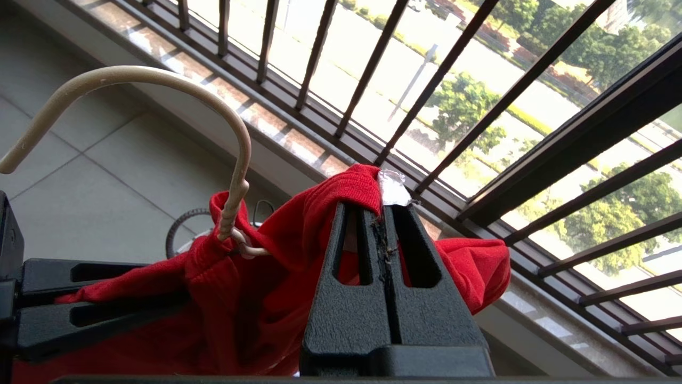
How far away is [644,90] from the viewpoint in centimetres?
54.3

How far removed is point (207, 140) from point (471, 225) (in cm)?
83.7

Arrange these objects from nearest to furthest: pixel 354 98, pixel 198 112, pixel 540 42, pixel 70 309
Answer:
pixel 70 309
pixel 540 42
pixel 354 98
pixel 198 112

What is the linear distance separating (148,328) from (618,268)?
997mm

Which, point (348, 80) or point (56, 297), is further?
point (348, 80)

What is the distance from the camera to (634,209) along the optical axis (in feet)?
2.327

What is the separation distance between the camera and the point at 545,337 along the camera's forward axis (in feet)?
2.959

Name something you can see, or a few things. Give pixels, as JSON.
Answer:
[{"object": "hanger", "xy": [162, 78]}]

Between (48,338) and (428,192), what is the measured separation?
844 mm

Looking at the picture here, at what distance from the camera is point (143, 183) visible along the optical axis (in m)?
1.044

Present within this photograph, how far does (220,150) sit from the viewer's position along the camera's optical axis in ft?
3.648

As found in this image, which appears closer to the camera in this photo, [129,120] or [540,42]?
[540,42]

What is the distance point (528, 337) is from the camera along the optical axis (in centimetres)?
94.1

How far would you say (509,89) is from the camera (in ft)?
2.095

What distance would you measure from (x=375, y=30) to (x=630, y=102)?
0.472 meters

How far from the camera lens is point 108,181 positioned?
3.328 ft

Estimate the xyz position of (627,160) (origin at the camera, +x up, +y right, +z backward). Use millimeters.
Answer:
(59, 544, -661)

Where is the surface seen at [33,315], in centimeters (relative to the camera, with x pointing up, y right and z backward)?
(-5.6, -14.0, -15.4)
